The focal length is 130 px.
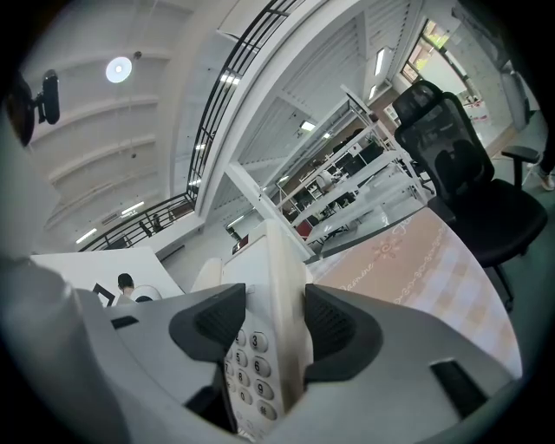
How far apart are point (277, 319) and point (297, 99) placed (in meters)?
2.936

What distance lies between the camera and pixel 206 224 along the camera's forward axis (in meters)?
4.375

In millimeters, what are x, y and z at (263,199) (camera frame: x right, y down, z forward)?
(-219, -375, 2312)

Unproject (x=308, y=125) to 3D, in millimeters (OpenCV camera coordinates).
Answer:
(772, -2223, 2623)

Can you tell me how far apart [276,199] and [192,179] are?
3.185 metres

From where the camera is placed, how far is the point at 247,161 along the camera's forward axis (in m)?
3.205

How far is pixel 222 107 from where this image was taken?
76.43 inches

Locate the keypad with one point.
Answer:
[251, 351]

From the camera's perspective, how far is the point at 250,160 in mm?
3247

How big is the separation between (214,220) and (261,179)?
2373mm

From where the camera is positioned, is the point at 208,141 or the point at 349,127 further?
the point at 349,127

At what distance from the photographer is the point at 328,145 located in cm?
470.7

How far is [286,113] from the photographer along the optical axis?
2.319 meters

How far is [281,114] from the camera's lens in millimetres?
2253

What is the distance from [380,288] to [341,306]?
12.89 inches

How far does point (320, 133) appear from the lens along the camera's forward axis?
1.614 meters

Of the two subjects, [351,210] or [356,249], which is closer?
[356,249]

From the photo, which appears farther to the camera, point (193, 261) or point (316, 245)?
point (193, 261)
